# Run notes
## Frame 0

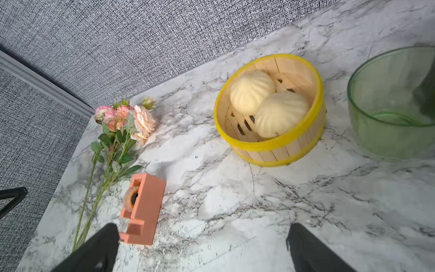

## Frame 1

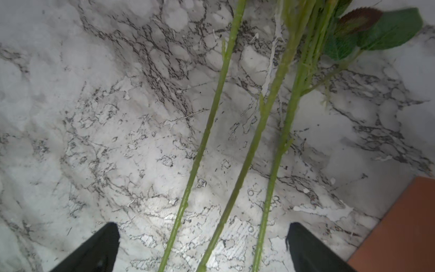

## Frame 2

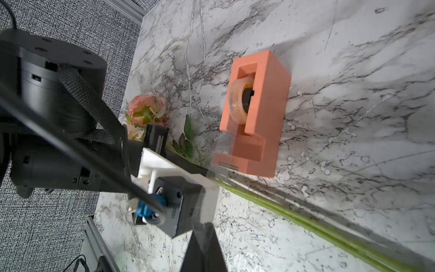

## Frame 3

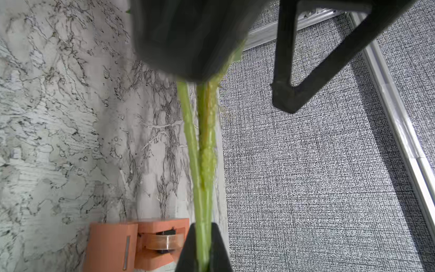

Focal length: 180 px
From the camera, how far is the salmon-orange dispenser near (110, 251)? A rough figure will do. around 16 centimetres
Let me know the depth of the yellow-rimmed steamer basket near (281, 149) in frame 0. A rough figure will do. around 25 centimetres
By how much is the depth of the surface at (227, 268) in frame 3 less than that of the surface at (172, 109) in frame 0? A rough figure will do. 44 centimetres
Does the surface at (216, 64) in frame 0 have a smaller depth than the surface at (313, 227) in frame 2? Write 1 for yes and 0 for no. 0
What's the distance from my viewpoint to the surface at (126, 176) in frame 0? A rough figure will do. around 47 centimetres
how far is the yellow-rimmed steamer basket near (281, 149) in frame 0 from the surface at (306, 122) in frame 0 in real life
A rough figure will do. around 5 centimetres
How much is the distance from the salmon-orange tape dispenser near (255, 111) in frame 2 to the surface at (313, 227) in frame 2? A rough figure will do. around 11 centimetres
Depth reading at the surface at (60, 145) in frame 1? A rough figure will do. around 17 centimetres
